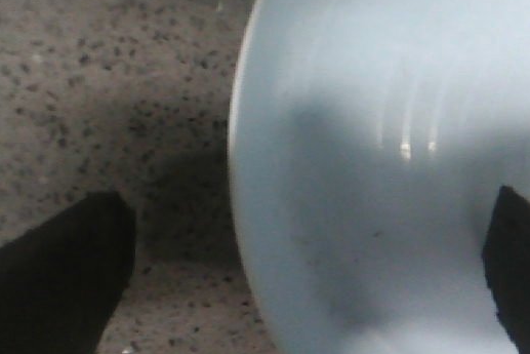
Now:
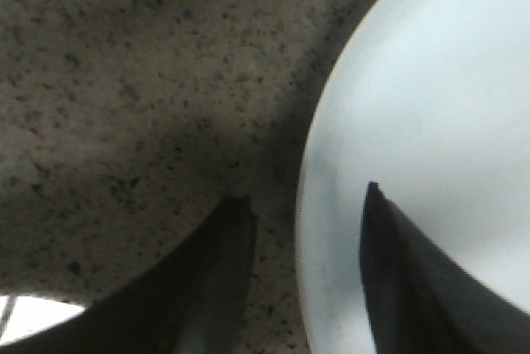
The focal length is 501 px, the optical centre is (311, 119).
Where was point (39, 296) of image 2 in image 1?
out of view
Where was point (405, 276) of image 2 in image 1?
on the gripper
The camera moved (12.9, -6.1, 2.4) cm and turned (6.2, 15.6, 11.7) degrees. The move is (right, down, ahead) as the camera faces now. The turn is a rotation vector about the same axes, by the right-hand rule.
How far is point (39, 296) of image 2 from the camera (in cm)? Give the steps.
Same point in image 1: out of view, so can't triangulate
Depth: about 12.7 cm
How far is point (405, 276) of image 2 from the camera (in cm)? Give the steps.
Same point in image 1: it moves with the camera, so can't triangulate
Depth: about 9.2 cm
